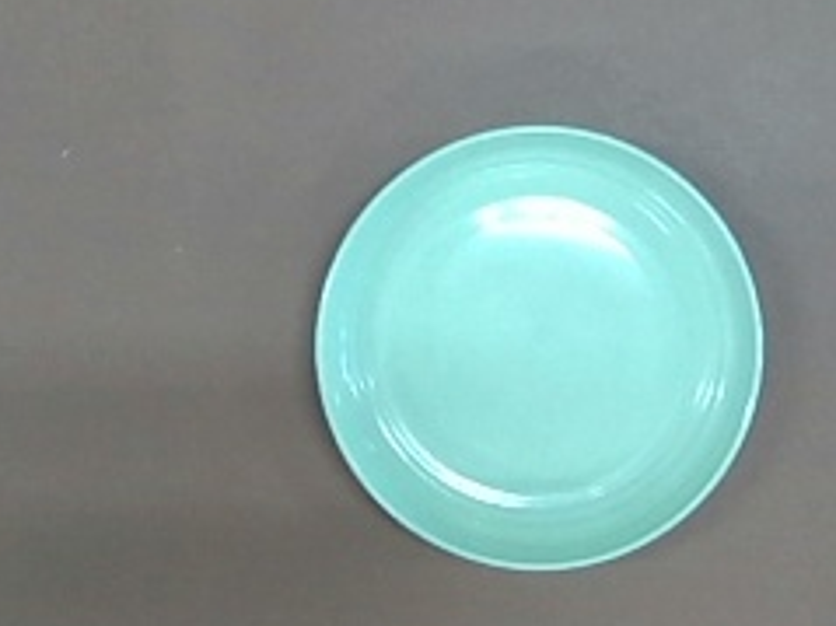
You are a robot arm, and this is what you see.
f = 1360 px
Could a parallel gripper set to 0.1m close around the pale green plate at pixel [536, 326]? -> no
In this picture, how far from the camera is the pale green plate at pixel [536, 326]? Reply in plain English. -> The pale green plate at pixel [536, 326] lies at roughly 617mm from the camera.
